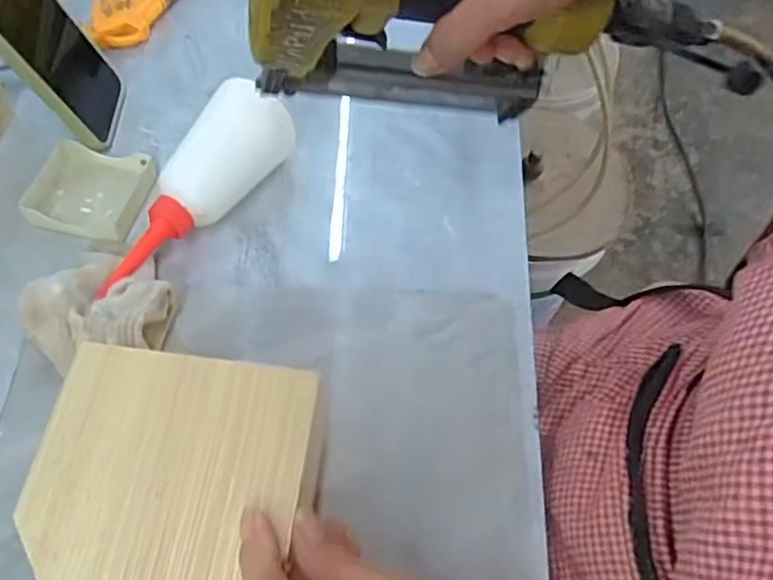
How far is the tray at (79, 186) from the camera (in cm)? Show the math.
Edge pixels: (36, 175), (144, 205)
Actual size ≈ 8.1 cm
Size in the image = sqrt((144 - 36)^2 + (205 - 175)^2) = 112 px
Focal length ≈ 640 px
Depth = focal length * actual size / size in the image = 640 * 8.1 / 112 = 46.3 cm
